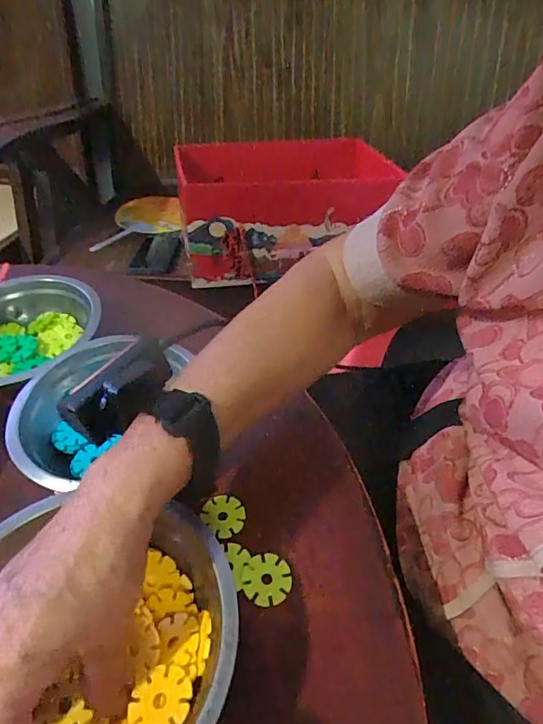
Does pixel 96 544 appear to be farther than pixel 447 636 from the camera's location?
No

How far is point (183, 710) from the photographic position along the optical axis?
23.0cm

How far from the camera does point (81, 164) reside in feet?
3.432

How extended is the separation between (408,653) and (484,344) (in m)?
0.185

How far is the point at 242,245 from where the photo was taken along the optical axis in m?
0.794

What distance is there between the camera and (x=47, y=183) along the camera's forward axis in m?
0.937

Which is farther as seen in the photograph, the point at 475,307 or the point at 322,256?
the point at 322,256

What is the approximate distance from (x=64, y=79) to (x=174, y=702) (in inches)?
52.83

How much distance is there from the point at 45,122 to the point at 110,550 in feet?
3.163

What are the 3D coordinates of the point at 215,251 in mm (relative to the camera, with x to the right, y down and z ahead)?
(-95, -186, 794)

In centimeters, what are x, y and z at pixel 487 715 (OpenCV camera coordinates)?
(14.0, 22.9, 30.6)

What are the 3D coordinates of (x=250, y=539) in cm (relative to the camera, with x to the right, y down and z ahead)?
(-1.4, 12.1, 32.1)

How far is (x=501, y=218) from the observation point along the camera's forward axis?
23.4 centimetres

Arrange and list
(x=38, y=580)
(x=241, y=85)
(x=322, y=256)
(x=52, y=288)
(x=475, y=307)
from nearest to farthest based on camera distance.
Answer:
1. (x=38, y=580)
2. (x=475, y=307)
3. (x=322, y=256)
4. (x=52, y=288)
5. (x=241, y=85)

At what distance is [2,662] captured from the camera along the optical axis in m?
0.200

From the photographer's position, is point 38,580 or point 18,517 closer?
point 38,580

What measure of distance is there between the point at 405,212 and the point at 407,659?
10.21 inches

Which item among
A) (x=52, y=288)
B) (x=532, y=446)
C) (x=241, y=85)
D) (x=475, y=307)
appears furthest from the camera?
(x=241, y=85)

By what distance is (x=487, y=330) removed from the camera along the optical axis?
0.278 metres

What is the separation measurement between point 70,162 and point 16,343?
0.753 metres

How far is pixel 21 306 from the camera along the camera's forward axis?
1.530 ft

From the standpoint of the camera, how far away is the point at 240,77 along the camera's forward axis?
1196 millimetres

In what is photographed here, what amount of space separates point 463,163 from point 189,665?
0.305 meters
